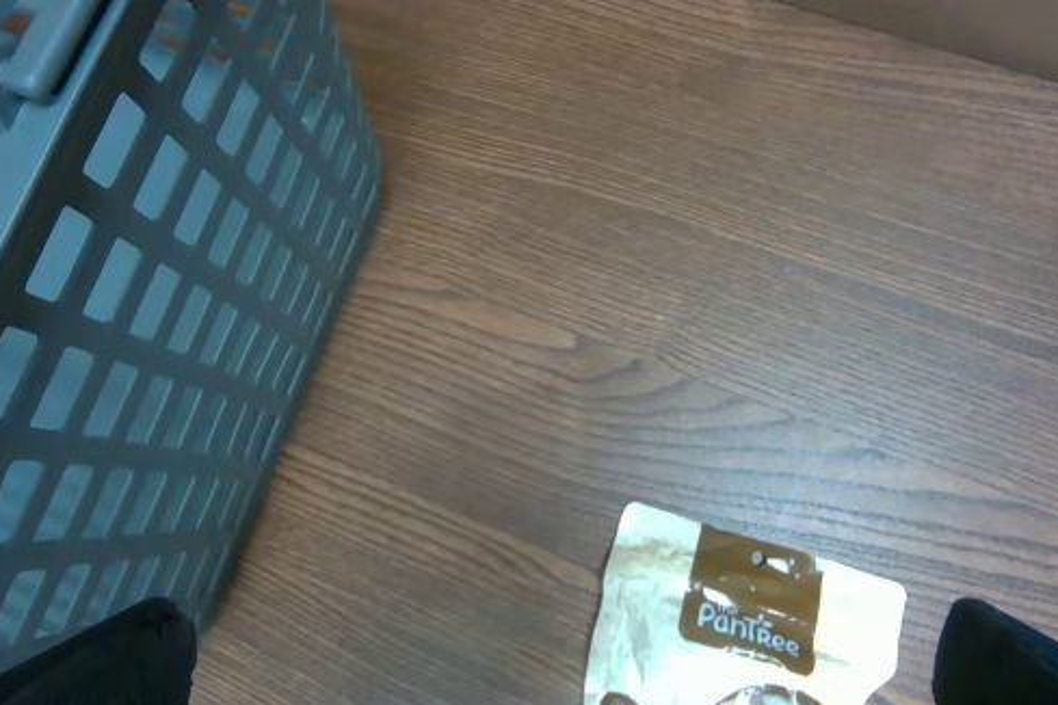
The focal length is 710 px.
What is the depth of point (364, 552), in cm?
40.5
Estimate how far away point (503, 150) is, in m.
0.446
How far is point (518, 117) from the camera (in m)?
0.450
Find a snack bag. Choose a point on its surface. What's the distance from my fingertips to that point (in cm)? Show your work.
Where the fingertips would meet: at (545, 640), depth ≈ 9.5 cm
Snack bag: at (749, 630), depth ≈ 36.2 cm
Forward = object depth − fingertip depth = 36.2 − 9.5 = 26.7 cm
Right of the fingertips ≈ 10.3 cm
Down from the fingertips ≈ 9.0 cm
Distance = √(forward² + right² + down²) = √(26.7² + 10.3² + 9.0²) = 30.0 cm
